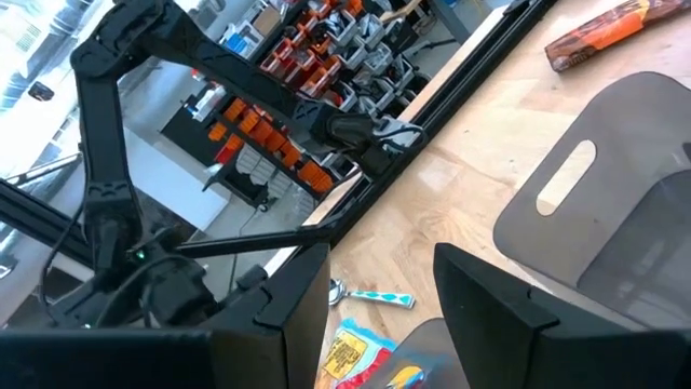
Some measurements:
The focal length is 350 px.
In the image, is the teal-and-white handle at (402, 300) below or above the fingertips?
below
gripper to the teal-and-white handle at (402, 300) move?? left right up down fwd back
right 4.4 centimetres, down 16.6 centimetres, forward 19.6 centimetres
